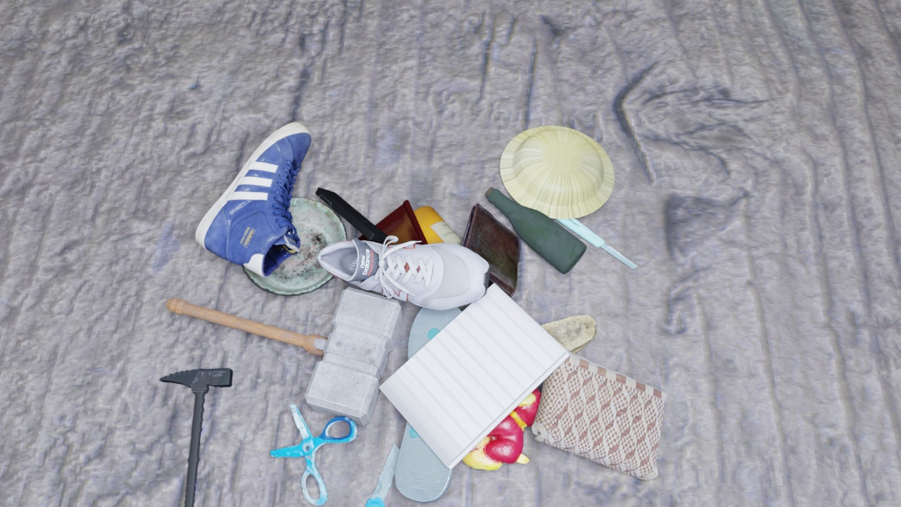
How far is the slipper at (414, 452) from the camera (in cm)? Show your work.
Edge pixels: (431, 309), (421, 502)
True span parallel to the image plane ≈ 25.9 cm
Span in pixels = √((431 - 421)² + (502 - 309)²) = 193 px
Focal length ≈ 650 px
Depth = focal length · true span / span in pixels = 650 · 25.9 / 193 = 87.2 cm
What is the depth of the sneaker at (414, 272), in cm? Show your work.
Edge pixels: (318, 262), (487, 282)
True span parallel to the image plane ≈ 22.2 cm
Span in pixels = √((487 - 318)² + (282 - 262)²) = 170 px
Depth = focal length · true span / span in pixels = 650 · 22.2 / 170 = 84.9 cm
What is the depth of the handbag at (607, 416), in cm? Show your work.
Edge pixels: (541, 391), (660, 436)
True span parallel to the image plane ≈ 16.8 cm
Span in pixels = √((660 - 541)² + (436 - 391)²) = 127 px
Depth = focal length · true span / span in pixels = 650 · 16.8 / 127 = 86.0 cm
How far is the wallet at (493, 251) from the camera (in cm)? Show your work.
Edge pixels: (475, 204), (512, 296)
True span parallel to the image plane ≈ 14.3 cm
Span in pixels = √((512 - 475)² + (296 - 204)²) = 99 px
Depth = focal length · true span / span in pixels = 650 · 14.3 / 99 = 93.9 cm
